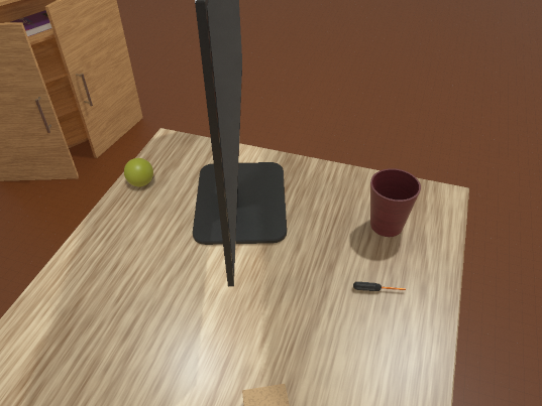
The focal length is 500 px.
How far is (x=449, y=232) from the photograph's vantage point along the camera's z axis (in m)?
0.90

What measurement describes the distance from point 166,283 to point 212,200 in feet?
0.65

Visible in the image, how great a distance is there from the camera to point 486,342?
58.74 inches

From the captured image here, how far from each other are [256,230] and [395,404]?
37.2 cm

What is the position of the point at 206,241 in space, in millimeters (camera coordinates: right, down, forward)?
(-114, 68, 882)

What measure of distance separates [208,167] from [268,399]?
1.704ft

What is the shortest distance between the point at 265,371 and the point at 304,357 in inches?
2.36

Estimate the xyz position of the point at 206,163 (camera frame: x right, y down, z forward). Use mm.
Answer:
(-135, -82, 1054)

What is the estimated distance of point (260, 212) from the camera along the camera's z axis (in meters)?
0.93

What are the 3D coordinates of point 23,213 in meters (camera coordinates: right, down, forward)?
(-0.944, 0.039, 1.914)

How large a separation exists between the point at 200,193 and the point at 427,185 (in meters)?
0.45

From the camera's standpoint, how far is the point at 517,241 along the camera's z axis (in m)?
1.78

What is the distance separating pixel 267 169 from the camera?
1022mm

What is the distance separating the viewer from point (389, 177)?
88.8 cm

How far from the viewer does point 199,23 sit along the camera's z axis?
414mm

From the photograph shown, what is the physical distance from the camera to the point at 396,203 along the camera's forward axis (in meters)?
0.82

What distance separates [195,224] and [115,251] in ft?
0.48

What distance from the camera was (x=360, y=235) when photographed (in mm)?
901
